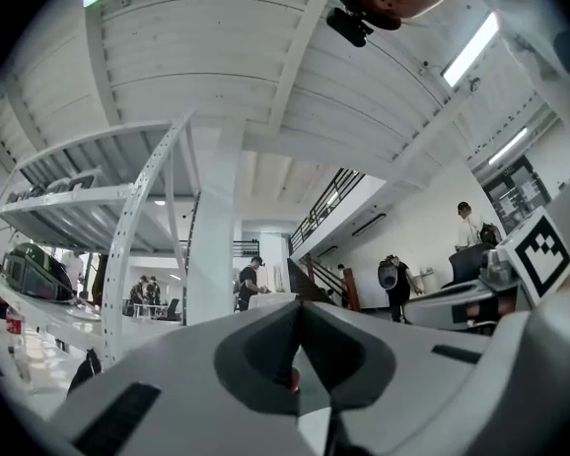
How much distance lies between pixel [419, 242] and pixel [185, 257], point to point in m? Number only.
3.83
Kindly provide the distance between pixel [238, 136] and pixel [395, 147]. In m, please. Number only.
2.22
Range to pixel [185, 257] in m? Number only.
0.74
